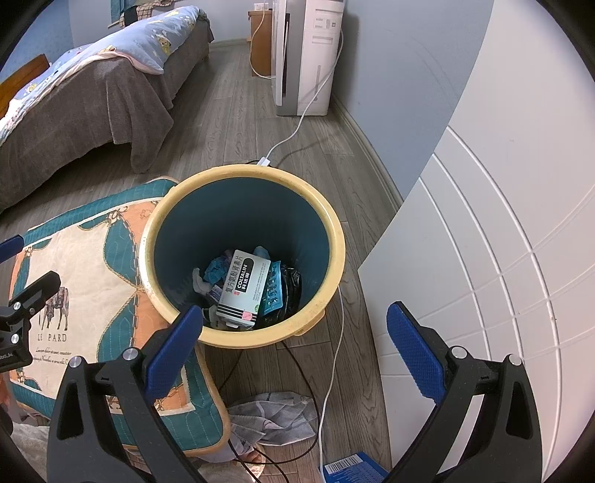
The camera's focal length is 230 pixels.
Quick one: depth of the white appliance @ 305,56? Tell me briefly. Estimated at 26.2 inches.
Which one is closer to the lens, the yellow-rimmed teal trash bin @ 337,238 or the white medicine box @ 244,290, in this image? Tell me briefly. the yellow-rimmed teal trash bin
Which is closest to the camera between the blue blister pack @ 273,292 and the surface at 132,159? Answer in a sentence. The blue blister pack @ 273,292 is nearer.
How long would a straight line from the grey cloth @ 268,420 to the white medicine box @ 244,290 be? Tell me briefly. roughly 10.0 inches
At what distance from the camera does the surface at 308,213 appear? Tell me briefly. 13.1 inches, roughly.
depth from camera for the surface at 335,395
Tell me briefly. Maybe 15.5 inches.
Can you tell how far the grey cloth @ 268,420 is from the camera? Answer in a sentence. The depth is 12.8 inches.
